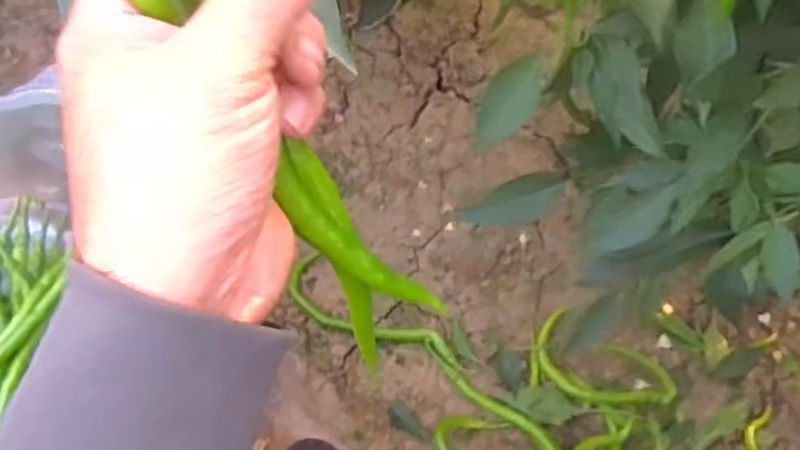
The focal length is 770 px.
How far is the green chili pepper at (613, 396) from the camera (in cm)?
86.4
